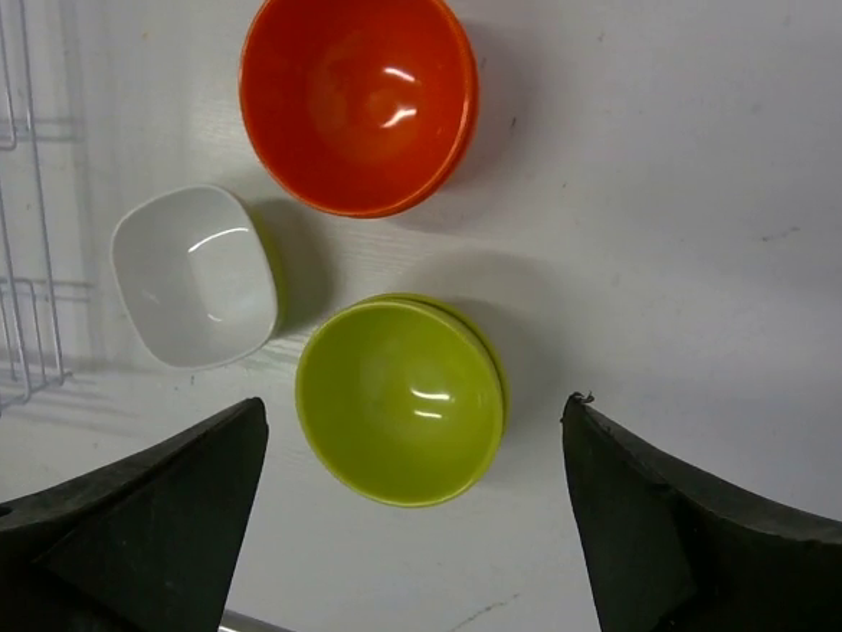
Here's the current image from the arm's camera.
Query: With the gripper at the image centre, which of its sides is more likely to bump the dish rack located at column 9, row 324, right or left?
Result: Left.
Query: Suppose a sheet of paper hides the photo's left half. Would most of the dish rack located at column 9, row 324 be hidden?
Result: Yes.
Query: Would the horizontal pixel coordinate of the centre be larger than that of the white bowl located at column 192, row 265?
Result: Yes.
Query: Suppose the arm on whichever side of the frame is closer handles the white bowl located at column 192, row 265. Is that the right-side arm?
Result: No.
